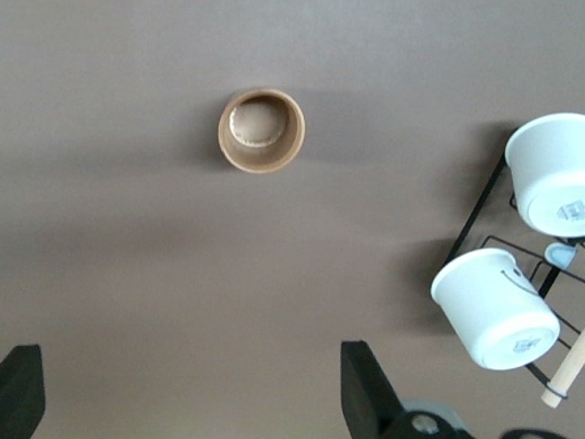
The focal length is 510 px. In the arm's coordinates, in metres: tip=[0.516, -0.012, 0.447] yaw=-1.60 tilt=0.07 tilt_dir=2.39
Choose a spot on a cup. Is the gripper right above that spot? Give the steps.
Cup: pixel (505, 325)
Going straight down, the gripper lands at: (232, 151)
Offset right in the image ≈ 0.256 m
Offset up in the image ≈ -0.143 m
Image right, in the arm's axes = (cos(yaw), sin(yaw)) = (cos(-1.60), sin(-1.60)) = (-0.029, -1.000)
Image up, in the arm's axes = (-sin(yaw), cos(yaw)) = (1.000, -0.029)
Move = offset right * image right + offset up * image up = 0.256 * (-0.029, -1.000) + (-0.143) * (1.000, -0.029) = (-0.150, -0.252) m
New position = tip + move = (0.516, -0.012) + (-0.150, -0.252) = (0.366, -0.264) m
Distance to move = sqrt((-0.150)^2 + (-0.252)^2) = 0.293 m
Lined up (within 0.02 m)? 0.293 >= 0.02, so no
